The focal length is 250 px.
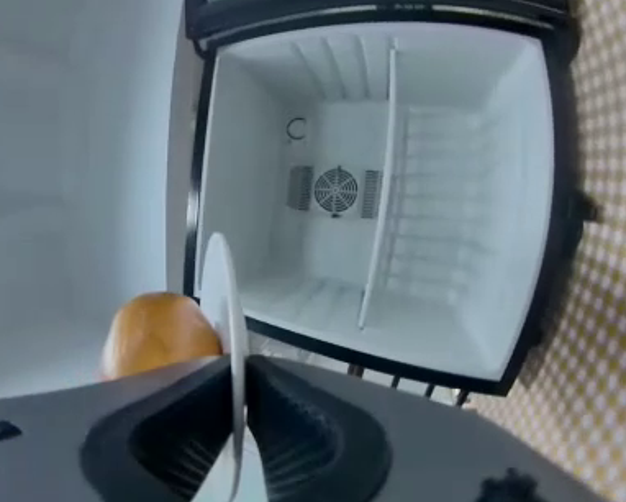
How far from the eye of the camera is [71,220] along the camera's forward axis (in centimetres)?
173.8

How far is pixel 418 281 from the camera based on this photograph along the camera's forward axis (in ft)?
1.53

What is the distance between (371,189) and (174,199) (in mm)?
1336

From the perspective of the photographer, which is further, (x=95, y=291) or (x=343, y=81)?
(x=95, y=291)

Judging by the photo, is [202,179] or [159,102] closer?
[202,179]

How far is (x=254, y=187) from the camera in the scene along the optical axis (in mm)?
428

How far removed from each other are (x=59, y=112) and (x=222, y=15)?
9.180ft

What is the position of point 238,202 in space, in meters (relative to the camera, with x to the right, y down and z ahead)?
(-0.121, -0.080, 0.390)

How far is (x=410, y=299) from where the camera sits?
0.47 m

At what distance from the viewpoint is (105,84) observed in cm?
130.6

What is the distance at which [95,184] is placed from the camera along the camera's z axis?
150.4 cm

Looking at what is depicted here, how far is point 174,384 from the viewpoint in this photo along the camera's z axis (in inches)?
2.65

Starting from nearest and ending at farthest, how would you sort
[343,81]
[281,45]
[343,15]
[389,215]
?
[343,15] → [281,45] → [343,81] → [389,215]

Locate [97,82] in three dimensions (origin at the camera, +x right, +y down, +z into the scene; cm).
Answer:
(-178.8, -148.7, 132.3)

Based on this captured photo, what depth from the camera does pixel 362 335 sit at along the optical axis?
31.1 centimetres

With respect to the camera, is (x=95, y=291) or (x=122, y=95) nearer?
(x=122, y=95)

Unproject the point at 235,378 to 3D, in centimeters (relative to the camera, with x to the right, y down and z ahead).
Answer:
(-3.0, 5.4, 9.5)

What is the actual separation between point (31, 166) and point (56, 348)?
1.97 metres

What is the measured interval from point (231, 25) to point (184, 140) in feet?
4.54

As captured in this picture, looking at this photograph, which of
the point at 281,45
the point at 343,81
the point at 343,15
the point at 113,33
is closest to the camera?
the point at 343,15

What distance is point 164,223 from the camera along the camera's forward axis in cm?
133.4

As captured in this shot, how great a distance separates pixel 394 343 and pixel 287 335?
132mm

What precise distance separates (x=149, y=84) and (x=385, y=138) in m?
1.68
